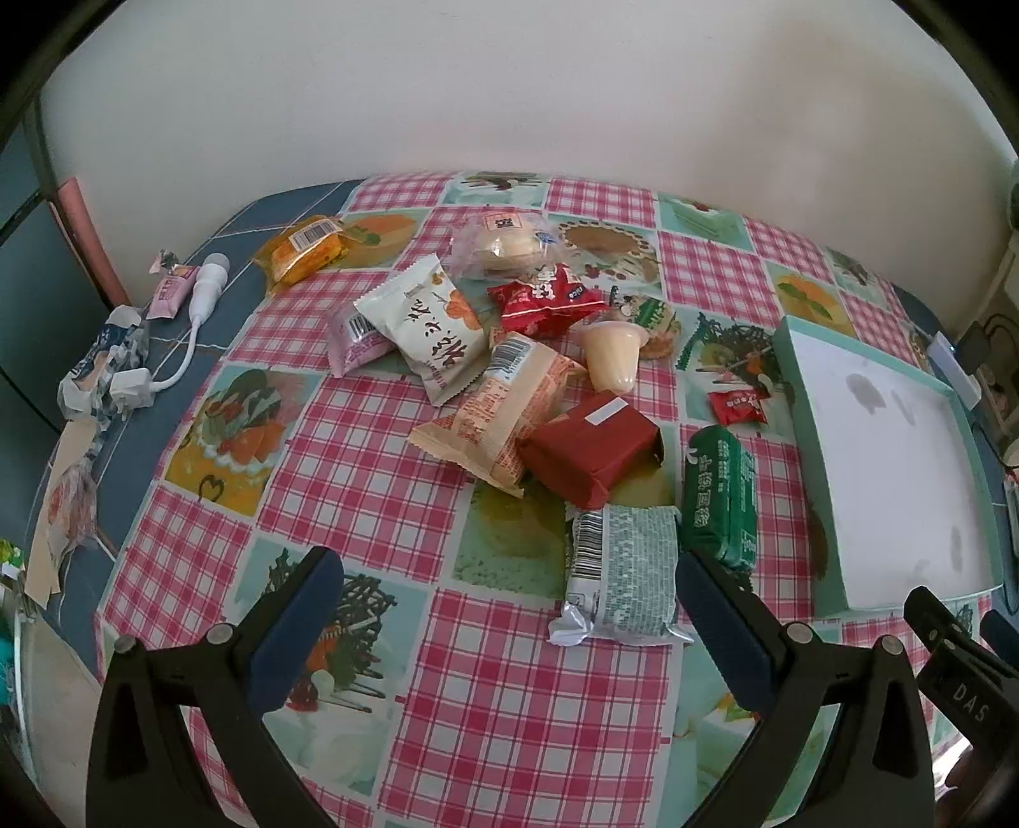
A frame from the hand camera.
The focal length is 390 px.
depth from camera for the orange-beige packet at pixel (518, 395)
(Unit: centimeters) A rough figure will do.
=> Around 20 cm.
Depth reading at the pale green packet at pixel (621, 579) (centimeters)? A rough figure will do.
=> Around 15 cm.
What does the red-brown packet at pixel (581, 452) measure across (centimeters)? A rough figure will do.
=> Around 4 cm.
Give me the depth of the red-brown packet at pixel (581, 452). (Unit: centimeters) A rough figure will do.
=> Around 18 cm.
